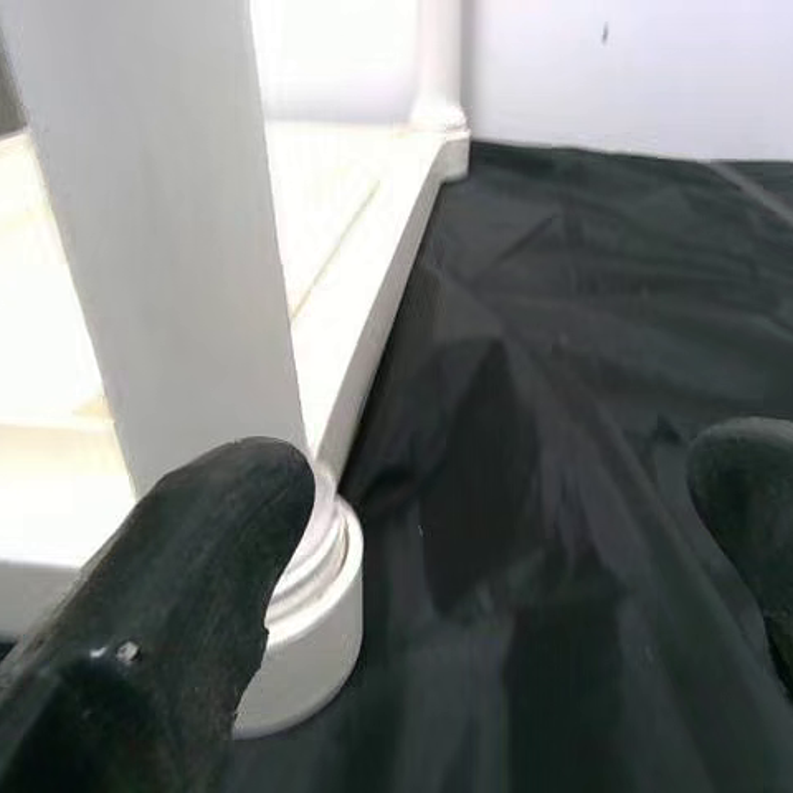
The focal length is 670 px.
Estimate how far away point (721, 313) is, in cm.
39.6
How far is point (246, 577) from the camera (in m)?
0.077
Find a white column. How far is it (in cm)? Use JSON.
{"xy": [139, 91], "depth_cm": 10.4}
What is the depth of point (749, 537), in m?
0.086
